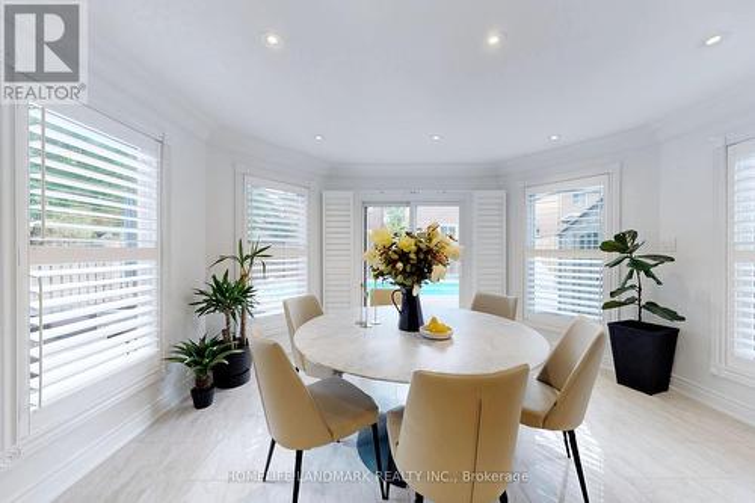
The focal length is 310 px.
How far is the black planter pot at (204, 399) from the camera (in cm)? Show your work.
Edges: (202, 387), (202, 409)
Real span: about 17.2 cm
Apparent span = 409 - 387 = 22 px
Distance from the camera = focal length * real span / apparent span = 310 * 17.2 / 22 = 242.4 cm
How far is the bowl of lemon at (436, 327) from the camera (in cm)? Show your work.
Edges: (419, 330), (452, 330)
Real span: about 19.1 cm
Apparent span = 452 - 419 = 33 px
Distance from the camera = focal length * real span / apparent span = 310 * 19.1 / 33 = 179.4 cm
